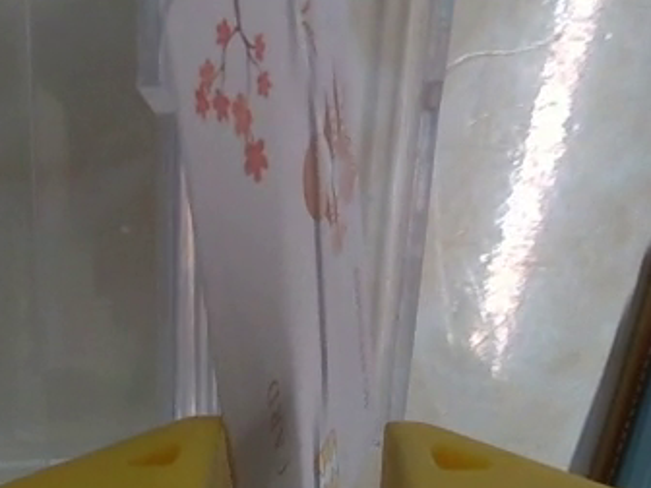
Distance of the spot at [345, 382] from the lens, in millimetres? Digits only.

115

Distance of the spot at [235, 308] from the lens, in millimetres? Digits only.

83

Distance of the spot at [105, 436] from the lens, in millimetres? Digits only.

145

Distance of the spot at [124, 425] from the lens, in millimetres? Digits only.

145

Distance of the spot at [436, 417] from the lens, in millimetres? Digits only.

162

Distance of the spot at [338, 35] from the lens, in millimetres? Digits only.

118

